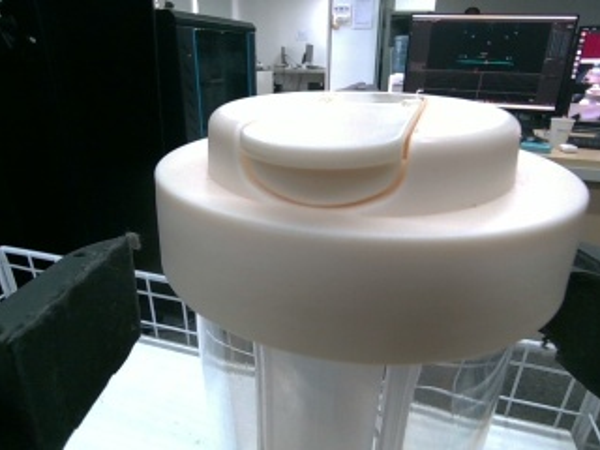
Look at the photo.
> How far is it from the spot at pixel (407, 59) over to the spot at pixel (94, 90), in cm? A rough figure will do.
118
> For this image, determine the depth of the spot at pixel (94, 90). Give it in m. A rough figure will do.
1.19
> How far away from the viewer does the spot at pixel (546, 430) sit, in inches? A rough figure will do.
9
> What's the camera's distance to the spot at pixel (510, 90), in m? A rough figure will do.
1.61
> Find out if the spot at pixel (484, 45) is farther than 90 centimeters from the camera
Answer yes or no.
Yes.
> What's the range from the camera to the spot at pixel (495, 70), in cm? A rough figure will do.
160
